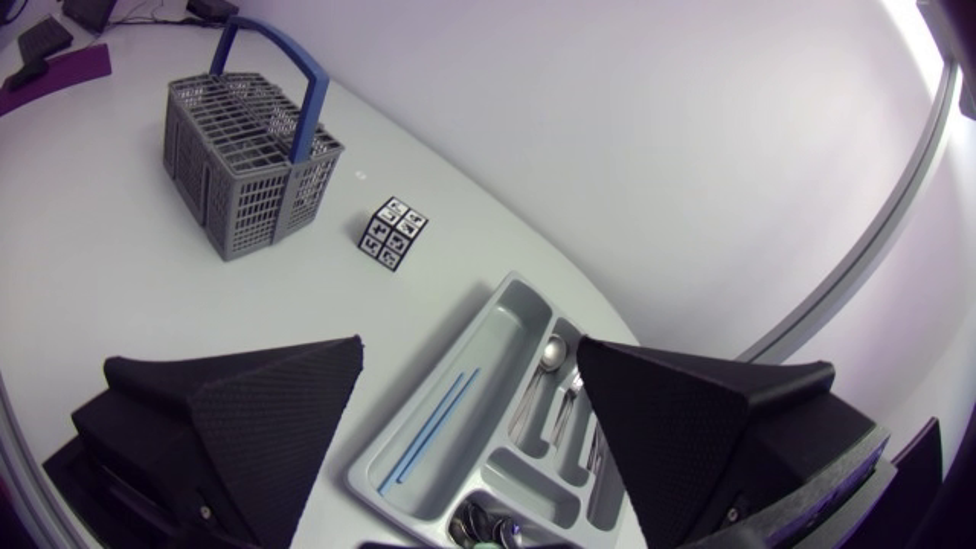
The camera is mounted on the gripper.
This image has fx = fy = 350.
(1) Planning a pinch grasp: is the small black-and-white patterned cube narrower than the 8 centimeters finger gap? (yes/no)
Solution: yes
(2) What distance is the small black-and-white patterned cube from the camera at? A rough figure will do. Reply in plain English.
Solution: It's about 41 centimeters away.
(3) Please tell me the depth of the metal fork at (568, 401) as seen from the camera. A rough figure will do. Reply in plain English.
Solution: Looks like 43 centimeters.
